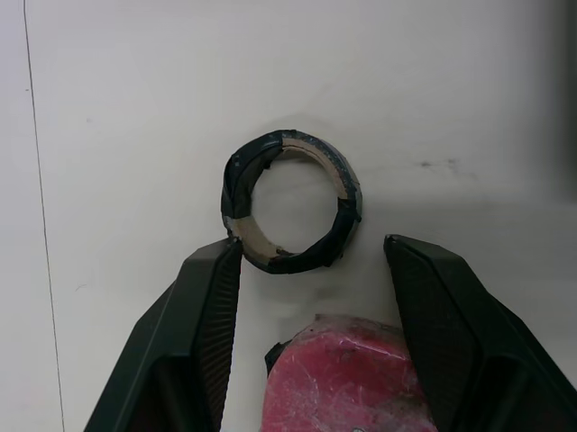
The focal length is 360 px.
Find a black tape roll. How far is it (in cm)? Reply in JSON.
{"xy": [245, 166], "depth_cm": 10.8}
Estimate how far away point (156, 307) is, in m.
0.07
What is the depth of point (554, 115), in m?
0.08
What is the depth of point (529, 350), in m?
0.06
